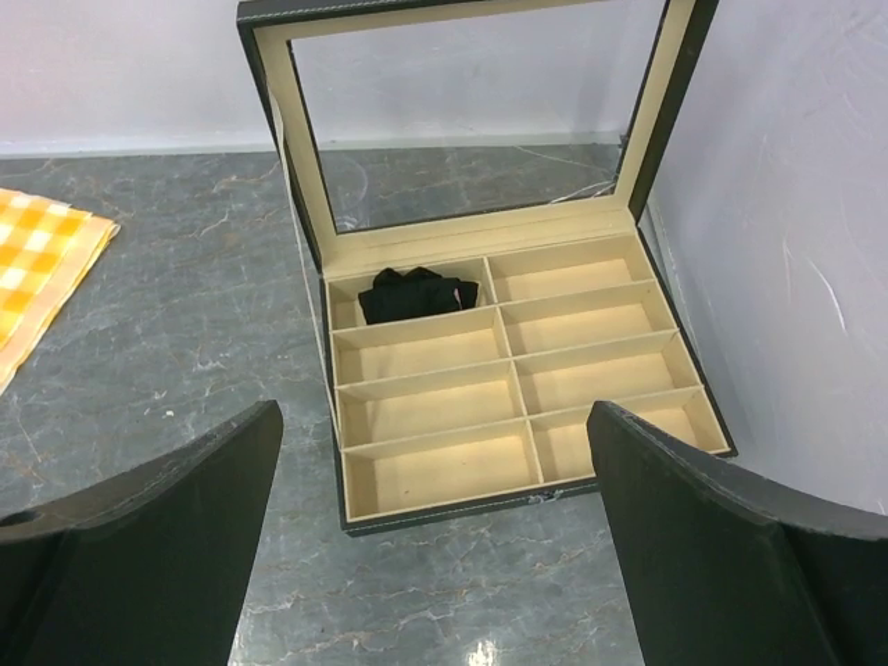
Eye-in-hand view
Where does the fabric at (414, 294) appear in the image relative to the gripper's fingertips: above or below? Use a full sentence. The fabric at (414, 294) appears above the gripper's fingertips in the image.
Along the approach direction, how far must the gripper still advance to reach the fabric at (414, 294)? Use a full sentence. Along the gripper's pointing direction, the fabric at (414, 294) lies ahead of the fingertips by 0.295 m.
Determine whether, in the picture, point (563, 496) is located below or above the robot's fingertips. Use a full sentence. In the picture, point (563, 496) is below the robot's fingertips.
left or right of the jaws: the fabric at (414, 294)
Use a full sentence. In this image, the fabric at (414, 294) sits on the gripper's left.
